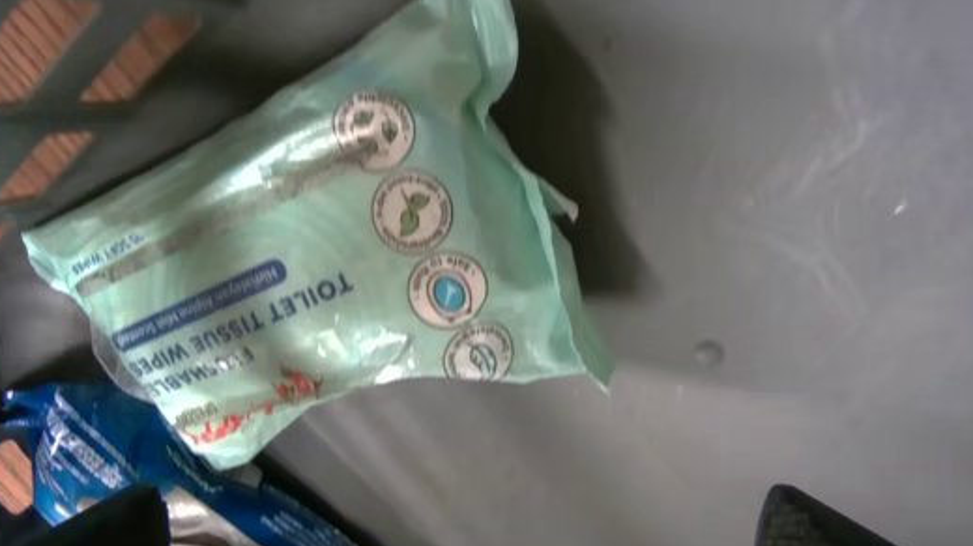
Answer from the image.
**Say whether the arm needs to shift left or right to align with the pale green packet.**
left

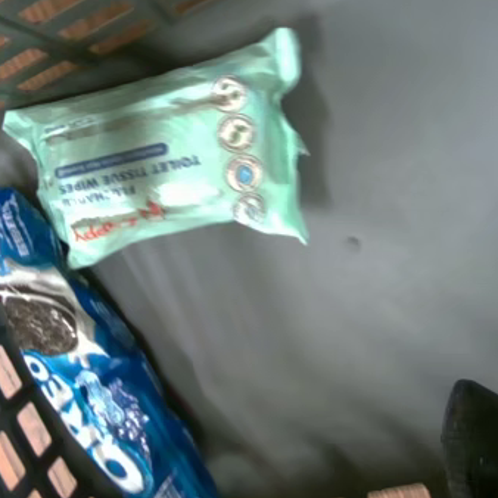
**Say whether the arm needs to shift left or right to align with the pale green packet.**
left

